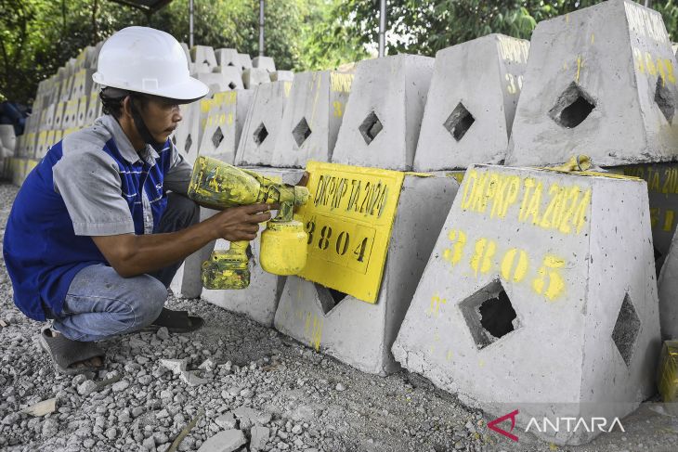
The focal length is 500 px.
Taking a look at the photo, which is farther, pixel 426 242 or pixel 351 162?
pixel 351 162

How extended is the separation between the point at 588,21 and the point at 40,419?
8.56ft

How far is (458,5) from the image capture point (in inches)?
260

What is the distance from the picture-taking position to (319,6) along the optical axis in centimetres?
2042

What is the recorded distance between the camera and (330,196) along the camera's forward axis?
2.39m

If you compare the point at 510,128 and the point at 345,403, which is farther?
the point at 510,128

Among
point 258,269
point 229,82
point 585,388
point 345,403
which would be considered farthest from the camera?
point 229,82

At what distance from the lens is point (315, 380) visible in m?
2.11

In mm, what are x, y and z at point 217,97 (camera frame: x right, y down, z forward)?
(-948, -1003, 3900)

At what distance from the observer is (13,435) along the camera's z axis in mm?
1713

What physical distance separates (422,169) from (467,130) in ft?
0.98

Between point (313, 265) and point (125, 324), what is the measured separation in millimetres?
850

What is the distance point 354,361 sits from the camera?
2195mm

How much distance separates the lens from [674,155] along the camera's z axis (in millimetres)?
1964

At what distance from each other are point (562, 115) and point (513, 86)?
291 millimetres

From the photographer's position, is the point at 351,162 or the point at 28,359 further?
the point at 351,162

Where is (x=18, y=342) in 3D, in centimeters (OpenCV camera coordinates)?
(-155, 57, 241)

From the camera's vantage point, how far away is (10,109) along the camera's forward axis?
12109 mm

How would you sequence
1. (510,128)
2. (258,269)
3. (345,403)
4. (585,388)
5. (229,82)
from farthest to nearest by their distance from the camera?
1. (229,82)
2. (258,269)
3. (510,128)
4. (345,403)
5. (585,388)

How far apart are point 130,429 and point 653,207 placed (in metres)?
2.40

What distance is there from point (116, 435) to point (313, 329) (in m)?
0.97

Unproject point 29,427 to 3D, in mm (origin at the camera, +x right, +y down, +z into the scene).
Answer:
(-1091, 710, 1756)

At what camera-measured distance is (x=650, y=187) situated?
91.4 inches
